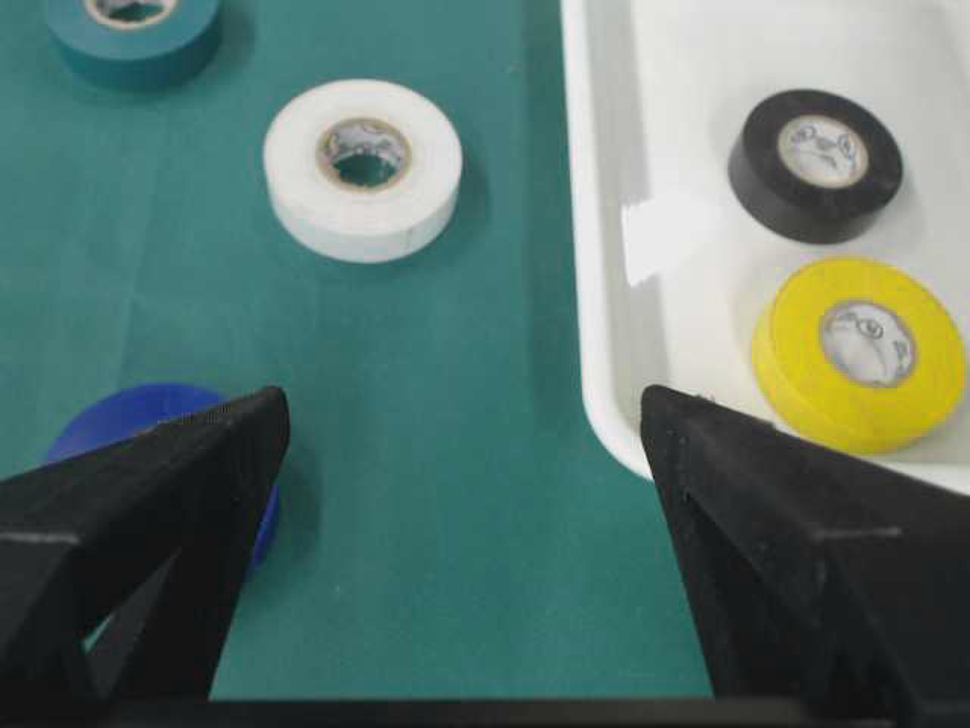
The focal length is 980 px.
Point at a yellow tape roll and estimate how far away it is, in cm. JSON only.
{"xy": [860, 360], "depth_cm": 36.6}
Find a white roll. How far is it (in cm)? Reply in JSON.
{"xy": [379, 219], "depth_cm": 36.5}
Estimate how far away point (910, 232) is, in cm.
40.8
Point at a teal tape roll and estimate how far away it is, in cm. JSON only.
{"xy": [123, 44], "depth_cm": 39.0}
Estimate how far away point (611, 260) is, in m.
0.374
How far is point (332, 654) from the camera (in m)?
0.307
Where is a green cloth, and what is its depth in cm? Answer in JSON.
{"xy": [466, 549], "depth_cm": 32.7}
